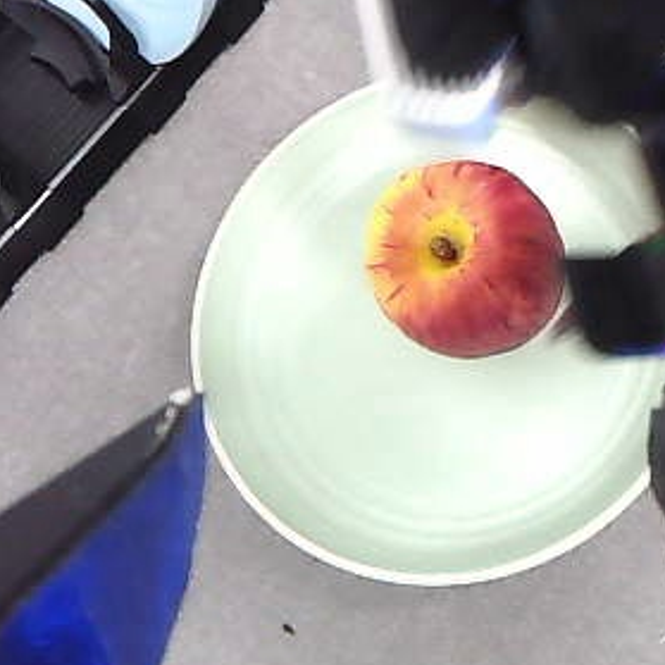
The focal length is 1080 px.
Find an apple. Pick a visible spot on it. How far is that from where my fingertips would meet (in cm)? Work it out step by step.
Where the fingertips would meet: pixel (429, 425), depth ≈ 13.3 cm
Apple: pixel (463, 241), depth ≈ 32.1 cm
Ahead = object depth − fingertip depth = 32.1 − 13.3 = 18.8 cm
Right of the fingertips ≈ 1.0 cm
Down from the fingertips ≈ -1.6 cm
Straight-line distance = √(ahead² + right² + down²) = √(18.8² + 1.0² + (-1.6)²) = 18.9 cm
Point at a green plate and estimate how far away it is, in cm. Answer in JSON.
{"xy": [408, 465], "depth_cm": 40.9}
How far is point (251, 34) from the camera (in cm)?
51.1
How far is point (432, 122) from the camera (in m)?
0.22
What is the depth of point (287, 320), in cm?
44.4
